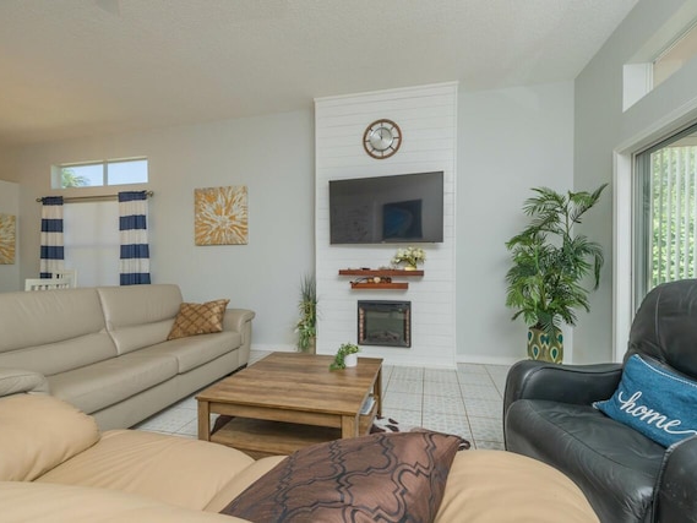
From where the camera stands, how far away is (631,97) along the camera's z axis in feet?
7.59

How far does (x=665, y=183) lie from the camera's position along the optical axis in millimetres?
2032

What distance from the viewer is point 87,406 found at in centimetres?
179

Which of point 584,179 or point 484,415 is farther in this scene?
point 584,179

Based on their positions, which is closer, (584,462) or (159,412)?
(584,462)

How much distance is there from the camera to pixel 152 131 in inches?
171

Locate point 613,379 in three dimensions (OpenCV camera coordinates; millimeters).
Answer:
(1296, 574, 1462)

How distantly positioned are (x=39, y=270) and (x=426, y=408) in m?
5.92

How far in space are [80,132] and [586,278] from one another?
657 centimetres

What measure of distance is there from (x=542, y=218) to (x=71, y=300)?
420 cm

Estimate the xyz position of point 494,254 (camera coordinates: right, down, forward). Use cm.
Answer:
(159, -8, 328)

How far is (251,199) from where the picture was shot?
4.01 meters

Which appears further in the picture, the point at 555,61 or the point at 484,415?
the point at 555,61

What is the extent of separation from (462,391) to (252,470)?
7.02 ft

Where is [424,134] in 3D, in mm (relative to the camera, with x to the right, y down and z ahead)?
(818, -1360, 3256)

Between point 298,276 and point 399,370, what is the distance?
1.67 meters

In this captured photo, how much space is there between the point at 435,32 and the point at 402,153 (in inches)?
43.7

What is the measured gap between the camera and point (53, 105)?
370 centimetres

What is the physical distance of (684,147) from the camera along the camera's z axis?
1.86m

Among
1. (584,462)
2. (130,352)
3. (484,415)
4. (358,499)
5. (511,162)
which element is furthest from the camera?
(511,162)

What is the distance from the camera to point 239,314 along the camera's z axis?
3.18 metres

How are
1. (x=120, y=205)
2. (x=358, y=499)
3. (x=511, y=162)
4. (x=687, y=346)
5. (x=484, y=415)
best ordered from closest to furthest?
(x=358, y=499), (x=687, y=346), (x=484, y=415), (x=511, y=162), (x=120, y=205)

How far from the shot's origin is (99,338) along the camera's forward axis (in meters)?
2.41
